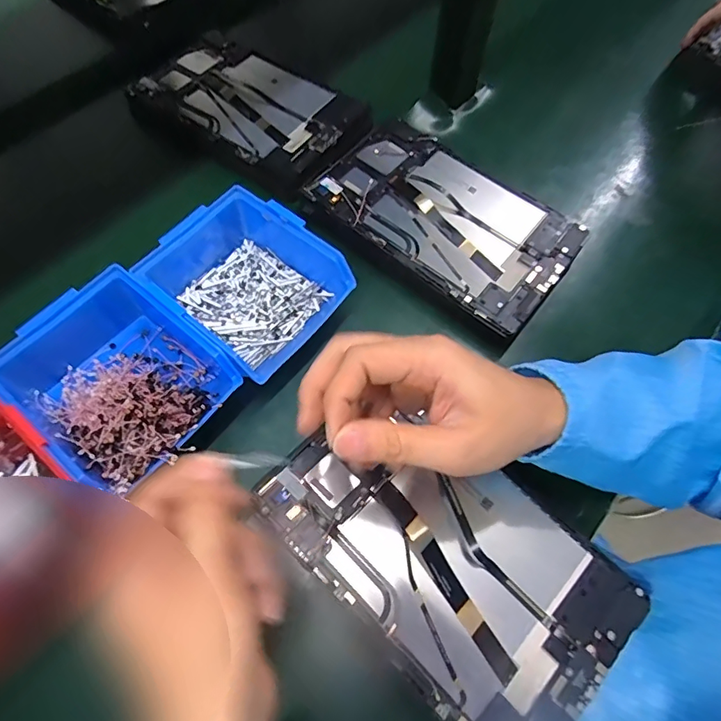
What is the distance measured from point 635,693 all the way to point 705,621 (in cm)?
7.2

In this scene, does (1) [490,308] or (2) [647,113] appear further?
(2) [647,113]

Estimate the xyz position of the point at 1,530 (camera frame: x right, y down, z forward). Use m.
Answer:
(-0.237, 0.112, 0.313)

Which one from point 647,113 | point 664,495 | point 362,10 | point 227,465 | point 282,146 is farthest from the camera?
point 362,10

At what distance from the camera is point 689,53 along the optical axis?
21.82 inches

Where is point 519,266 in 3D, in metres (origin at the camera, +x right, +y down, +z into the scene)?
(0.146, -0.086, 0.435)

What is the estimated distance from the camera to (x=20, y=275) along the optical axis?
1.127m

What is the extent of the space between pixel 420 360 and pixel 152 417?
211mm

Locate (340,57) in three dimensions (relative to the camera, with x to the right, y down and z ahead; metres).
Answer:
(-0.039, -0.600, 0.938)

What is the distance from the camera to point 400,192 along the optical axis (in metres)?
0.466

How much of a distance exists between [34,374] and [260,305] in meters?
0.183

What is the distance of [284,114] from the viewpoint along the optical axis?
527mm

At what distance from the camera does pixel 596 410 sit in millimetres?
278

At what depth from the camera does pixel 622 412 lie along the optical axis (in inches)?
11.43

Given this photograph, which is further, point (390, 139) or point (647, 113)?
point (647, 113)

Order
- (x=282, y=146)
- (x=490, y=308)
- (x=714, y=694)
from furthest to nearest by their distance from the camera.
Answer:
(x=282, y=146) > (x=490, y=308) > (x=714, y=694)

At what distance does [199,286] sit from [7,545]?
240mm

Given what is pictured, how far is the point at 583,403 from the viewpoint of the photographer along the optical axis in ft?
0.896

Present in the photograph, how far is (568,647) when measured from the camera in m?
0.305

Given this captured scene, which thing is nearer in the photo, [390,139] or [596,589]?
[596,589]

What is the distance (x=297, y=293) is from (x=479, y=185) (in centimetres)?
21.7

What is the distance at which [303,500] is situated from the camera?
0.339 m

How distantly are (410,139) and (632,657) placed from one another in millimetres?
486
